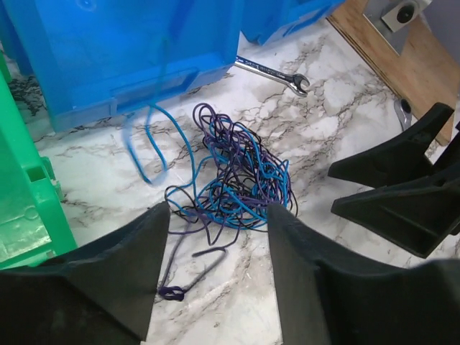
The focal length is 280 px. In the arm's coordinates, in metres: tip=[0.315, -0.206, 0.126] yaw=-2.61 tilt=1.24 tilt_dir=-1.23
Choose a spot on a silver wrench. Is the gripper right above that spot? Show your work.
Silver wrench: pixel (297, 83)
Going straight down, the gripper lands at: (164, 232)
Gap right in the image ~ 0.154 m
Gap up in the image ~ 0.195 m
Image right, in the arm's axes = (cos(yaw), sin(yaw)) = (cos(-2.61), sin(-2.61)) = (-0.862, -0.507)
Image up, in the arm's axes = (-sin(yaw), cos(yaw)) = (0.507, -0.862)
Move = gap right * image right + gap up * image up = 0.154 * (-0.862, -0.507) + 0.195 * (0.507, -0.862) = (-0.034, -0.246) m
Goal = tip + move = (0.315, -0.206) + (-0.034, -0.246) = (0.281, -0.452) m
Distance to move = sqrt((-0.034)**2 + (-0.246)**2) = 0.248 m
Lined up (within 0.02 m)? 0.248 >= 0.02, so no
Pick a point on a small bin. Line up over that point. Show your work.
Small bin: pixel (106, 57)
Going straight down, the gripper lands at: (164, 232)
Gap right in the image ~ -0.066 m
Gap up in the image ~ 0.149 m
Image right, in the arm's axes = (cos(yaw), sin(yaw)) = (cos(-2.61), sin(-2.61)) = (-0.862, -0.507)
Image up, in the arm's axes = (-sin(yaw), cos(yaw)) = (0.507, -0.862)
Move = gap right * image right + gap up * image up = -0.066 * (-0.862, -0.507) + 0.149 * (0.507, -0.862) = (0.132, -0.095) m
Goal = tip + move = (0.315, -0.206) + (0.132, -0.095) = (0.447, -0.301) m
Distance to move = sqrt(0.132**2 + (-0.095)**2) = 0.163 m
Already lined up (within 0.02 m)? 0.163 >= 0.02, so no
